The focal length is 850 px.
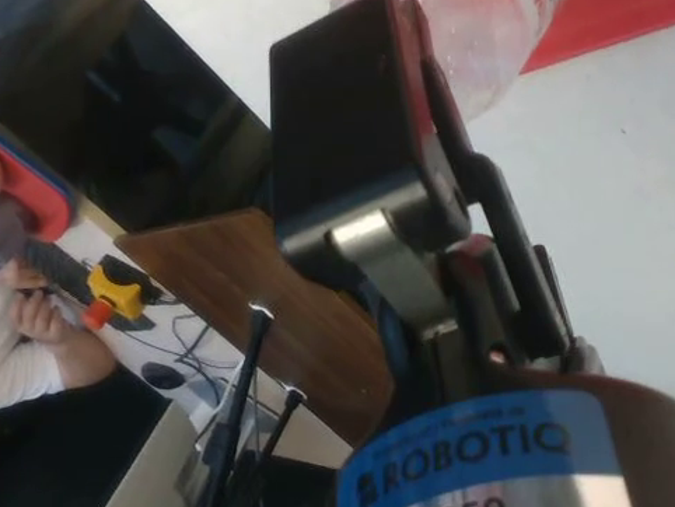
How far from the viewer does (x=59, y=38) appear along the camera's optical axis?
1714 millimetres

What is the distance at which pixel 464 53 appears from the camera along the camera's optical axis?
25.0 cm

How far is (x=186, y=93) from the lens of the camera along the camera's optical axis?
191.8 cm

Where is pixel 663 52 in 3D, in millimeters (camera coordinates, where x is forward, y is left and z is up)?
(450, -172, 106)

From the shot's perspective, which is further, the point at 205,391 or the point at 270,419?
the point at 205,391

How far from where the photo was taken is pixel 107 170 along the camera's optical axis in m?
1.845

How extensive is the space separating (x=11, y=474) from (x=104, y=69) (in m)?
1.887

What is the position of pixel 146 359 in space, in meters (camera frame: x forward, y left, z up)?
(1.774, 0.395, -0.219)

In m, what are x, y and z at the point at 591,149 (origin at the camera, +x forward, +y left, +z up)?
(0.535, -0.160, 0.066)

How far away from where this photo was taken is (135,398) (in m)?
2.911

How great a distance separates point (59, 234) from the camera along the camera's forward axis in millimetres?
1323

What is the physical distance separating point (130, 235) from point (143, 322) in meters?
0.404

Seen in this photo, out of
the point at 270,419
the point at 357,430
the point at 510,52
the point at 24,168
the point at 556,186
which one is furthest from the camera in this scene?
the point at 270,419

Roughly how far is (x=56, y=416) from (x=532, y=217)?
282.5 cm

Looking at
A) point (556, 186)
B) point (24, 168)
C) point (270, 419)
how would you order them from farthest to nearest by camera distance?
point (270, 419) > point (24, 168) > point (556, 186)

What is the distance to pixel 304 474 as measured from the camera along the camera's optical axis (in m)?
1.701

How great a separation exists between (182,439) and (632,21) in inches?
50.47

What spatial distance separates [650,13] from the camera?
1.398ft

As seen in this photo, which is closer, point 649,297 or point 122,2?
point 649,297

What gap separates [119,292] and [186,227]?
339mm

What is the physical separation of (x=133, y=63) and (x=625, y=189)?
58.63 inches

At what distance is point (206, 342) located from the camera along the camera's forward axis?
4.928 ft

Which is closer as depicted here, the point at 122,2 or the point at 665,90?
the point at 665,90
